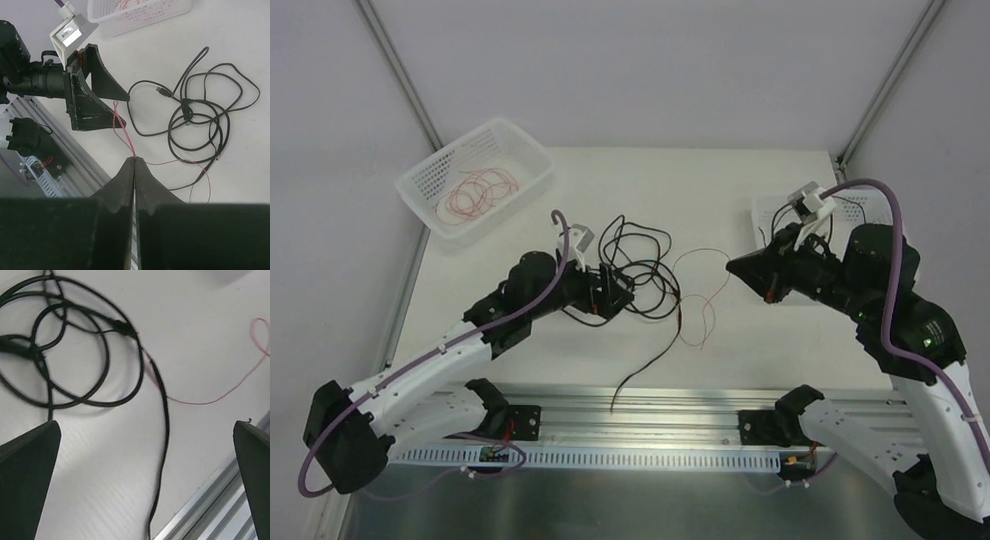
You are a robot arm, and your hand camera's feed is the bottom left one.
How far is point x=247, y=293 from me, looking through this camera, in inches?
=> 19.3 in.
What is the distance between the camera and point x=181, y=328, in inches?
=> It's about 16.0 in away.
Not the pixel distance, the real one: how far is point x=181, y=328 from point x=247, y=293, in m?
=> Just about 0.172 m.
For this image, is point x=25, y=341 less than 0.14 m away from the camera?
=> no
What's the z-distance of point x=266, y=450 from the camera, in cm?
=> Depth: 10.8 cm.
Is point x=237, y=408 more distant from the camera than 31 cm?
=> yes
